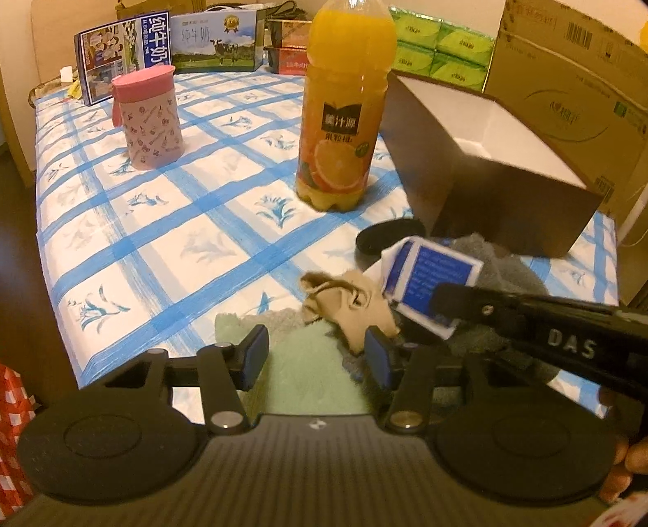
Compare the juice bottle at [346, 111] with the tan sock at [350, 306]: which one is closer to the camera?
The closer one is the tan sock.
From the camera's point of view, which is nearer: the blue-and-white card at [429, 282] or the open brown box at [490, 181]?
The blue-and-white card.
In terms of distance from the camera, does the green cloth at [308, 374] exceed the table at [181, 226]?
No
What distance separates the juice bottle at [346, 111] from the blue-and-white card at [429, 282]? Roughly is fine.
Just about 180 mm.
